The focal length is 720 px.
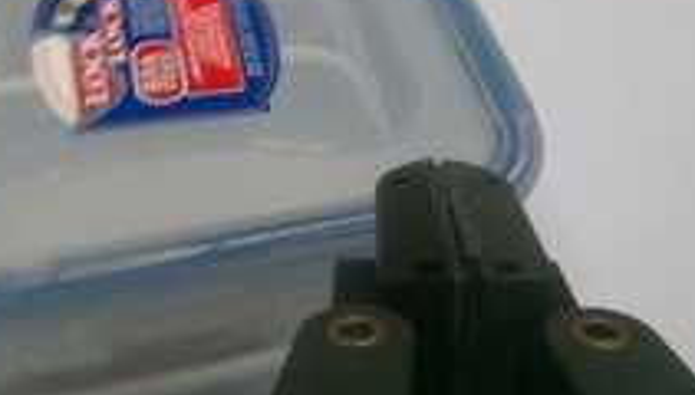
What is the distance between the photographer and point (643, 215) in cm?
17.6

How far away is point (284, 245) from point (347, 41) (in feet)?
0.222

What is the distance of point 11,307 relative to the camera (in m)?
0.144

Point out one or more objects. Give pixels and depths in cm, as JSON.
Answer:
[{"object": "box", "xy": [87, 93], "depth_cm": 17.8}]

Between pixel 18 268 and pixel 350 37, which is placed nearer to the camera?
pixel 18 268

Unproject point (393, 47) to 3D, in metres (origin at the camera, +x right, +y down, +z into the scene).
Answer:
(0.013, -0.041, 0.200)

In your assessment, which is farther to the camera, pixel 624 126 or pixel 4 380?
pixel 624 126

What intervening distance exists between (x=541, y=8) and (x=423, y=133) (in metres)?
0.067

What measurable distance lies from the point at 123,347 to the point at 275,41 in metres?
0.092

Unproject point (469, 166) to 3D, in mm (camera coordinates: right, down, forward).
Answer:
(23, -6, 135)

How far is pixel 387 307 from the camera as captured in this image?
8.8 centimetres

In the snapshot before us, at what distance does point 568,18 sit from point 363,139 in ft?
0.273

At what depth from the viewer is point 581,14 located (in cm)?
21.8

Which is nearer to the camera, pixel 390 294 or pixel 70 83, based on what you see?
pixel 390 294

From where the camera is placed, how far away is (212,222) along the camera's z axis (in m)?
0.161

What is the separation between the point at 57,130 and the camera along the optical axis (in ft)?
0.561

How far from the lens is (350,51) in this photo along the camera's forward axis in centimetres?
19.7

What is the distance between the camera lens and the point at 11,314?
0.144 m
